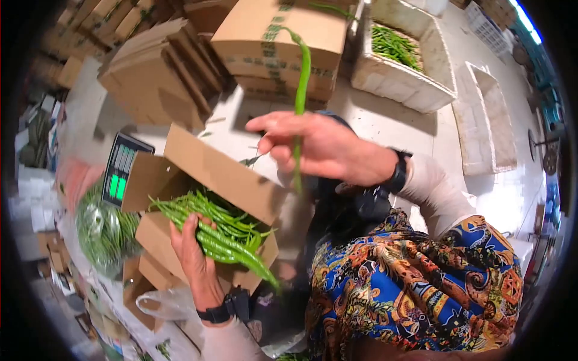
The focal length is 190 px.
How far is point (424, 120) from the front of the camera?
2.392 feet

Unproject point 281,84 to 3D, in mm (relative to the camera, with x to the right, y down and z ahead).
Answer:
(-30, -293, 582)

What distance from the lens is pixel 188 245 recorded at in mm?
251

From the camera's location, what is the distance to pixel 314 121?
0.197 meters

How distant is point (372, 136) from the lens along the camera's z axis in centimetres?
73.3

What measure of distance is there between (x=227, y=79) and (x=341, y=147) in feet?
2.423

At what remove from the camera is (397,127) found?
29.21 inches

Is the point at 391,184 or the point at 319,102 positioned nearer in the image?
the point at 391,184

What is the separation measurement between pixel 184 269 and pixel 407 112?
1.016 m

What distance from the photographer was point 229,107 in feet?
2.493

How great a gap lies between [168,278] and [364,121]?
1.032m

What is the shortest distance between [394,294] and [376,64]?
26.49 inches

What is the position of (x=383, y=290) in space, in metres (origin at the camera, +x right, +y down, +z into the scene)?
(0.127, 0.163, 0.188)

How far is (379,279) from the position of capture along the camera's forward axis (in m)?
0.213

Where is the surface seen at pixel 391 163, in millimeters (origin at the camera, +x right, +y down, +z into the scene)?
(136, -9, 220)

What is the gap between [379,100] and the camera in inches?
29.09

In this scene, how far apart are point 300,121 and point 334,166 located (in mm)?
67

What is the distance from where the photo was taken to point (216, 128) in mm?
761

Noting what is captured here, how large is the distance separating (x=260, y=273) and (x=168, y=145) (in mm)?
383
